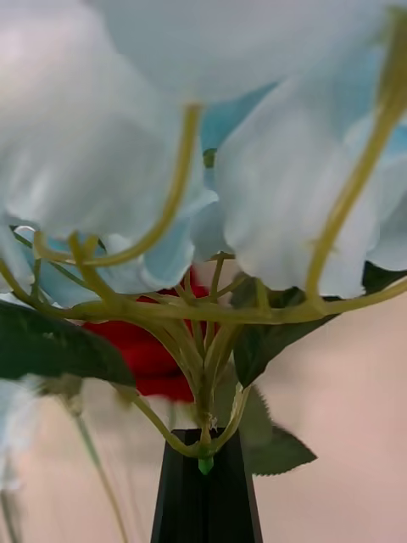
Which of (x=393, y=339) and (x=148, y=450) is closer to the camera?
(x=393, y=339)

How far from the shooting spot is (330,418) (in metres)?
0.182

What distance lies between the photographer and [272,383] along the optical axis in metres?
0.198

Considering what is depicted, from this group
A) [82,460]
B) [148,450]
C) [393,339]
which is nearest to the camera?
[393,339]

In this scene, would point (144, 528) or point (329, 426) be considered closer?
point (329, 426)

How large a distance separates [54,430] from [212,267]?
0.243m

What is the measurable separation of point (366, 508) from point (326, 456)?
0.101 ft

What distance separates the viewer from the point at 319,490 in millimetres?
189

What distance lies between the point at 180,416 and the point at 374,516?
0.120 metres

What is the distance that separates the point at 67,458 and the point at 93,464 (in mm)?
38

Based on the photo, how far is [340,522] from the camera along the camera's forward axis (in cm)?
18.4

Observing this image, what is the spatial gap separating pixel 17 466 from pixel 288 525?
1.018 feet

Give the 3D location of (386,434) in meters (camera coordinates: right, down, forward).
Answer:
(0.095, 0.083, 0.168)

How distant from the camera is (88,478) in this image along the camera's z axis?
300 mm

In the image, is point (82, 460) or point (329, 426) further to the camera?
point (82, 460)

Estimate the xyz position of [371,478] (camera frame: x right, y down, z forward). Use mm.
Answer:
(91, 108, 173)

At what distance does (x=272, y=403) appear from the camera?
19.9 centimetres

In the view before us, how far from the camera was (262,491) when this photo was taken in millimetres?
208

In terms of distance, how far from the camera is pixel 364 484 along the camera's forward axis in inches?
6.91

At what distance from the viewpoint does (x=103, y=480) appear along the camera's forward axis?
0.289 meters

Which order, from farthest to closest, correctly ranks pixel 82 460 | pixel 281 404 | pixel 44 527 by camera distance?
pixel 44 527 → pixel 82 460 → pixel 281 404

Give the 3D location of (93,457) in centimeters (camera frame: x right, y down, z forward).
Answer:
(-9.4, 16.4, 29.4)
